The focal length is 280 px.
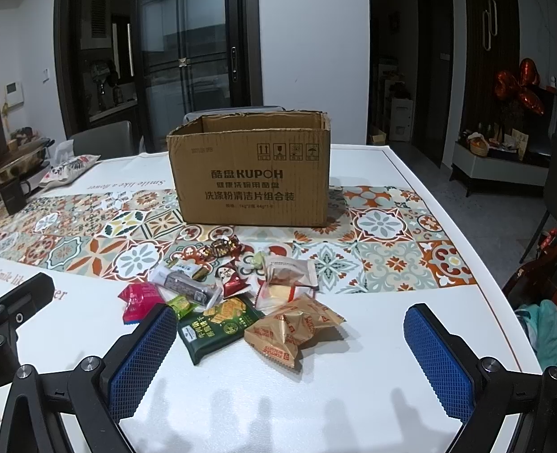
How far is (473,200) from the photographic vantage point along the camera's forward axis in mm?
1938

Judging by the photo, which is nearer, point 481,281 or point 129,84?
point 481,281

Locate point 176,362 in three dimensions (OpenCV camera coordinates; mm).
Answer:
(-101, 133, 235)

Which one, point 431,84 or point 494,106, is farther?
point 431,84

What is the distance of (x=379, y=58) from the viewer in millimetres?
3266

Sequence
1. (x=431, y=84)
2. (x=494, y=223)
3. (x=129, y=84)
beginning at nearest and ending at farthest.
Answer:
(x=494, y=223), (x=431, y=84), (x=129, y=84)

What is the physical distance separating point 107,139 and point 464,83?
270.0 centimetres

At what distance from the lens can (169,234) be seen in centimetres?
42.6

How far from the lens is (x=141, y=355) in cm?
7.8

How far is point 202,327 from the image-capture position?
257 mm

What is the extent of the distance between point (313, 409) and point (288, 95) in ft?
4.929

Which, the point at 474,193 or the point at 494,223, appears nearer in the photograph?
the point at 494,223

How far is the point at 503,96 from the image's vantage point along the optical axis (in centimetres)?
165.8

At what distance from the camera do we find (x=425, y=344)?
0.278 ft

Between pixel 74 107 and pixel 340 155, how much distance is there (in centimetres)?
208.3

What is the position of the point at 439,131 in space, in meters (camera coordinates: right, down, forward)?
(1.738, -1.028, 2.503)

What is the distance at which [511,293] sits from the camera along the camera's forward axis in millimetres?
347

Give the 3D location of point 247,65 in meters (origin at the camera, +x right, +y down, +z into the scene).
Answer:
(-0.178, -0.888, 1.337)

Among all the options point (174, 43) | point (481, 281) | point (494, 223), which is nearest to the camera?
point (481, 281)

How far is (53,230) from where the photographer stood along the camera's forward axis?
0.459 meters

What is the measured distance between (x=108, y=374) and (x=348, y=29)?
1610mm

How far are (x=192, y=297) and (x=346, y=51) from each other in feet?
4.806

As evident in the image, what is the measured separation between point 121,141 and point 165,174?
477 millimetres
